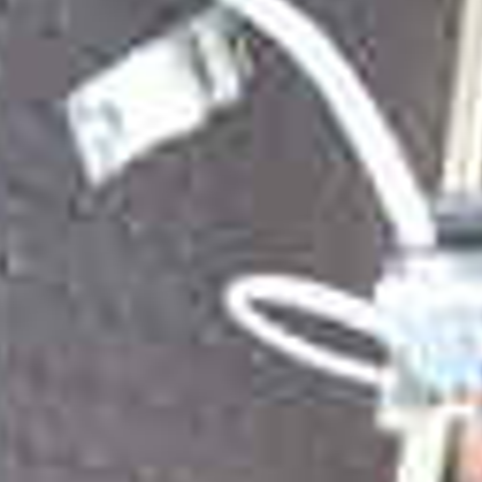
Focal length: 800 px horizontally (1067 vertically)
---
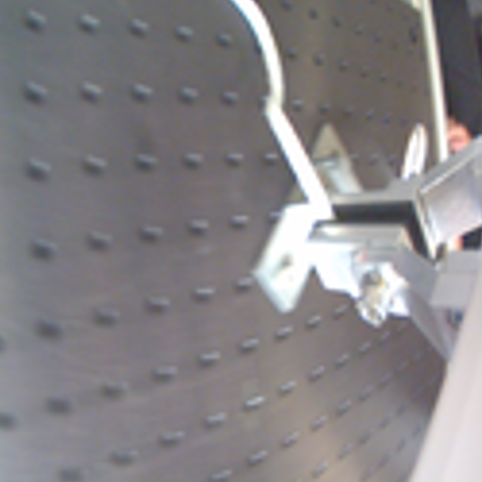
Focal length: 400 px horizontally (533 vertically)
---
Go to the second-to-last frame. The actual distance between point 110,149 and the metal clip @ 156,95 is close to 2.5 centimetres.
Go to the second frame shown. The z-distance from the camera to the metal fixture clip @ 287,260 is 22.1 centimetres.
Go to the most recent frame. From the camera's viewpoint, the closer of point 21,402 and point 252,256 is point 21,402.
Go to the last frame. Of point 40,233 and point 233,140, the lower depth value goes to point 40,233.
